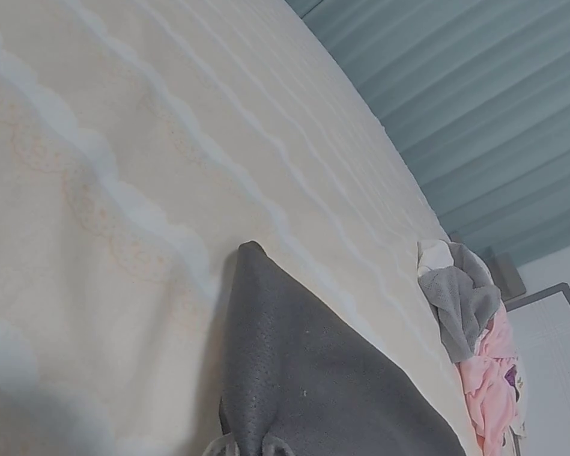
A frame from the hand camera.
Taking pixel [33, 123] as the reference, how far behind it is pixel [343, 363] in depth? about 68 mm
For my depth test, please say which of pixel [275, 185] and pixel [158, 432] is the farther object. pixel [275, 185]
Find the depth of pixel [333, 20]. about 1299 mm
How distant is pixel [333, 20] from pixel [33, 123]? about 1531 mm
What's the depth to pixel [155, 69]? about 176 mm
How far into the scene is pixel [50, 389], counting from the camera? about 62 mm
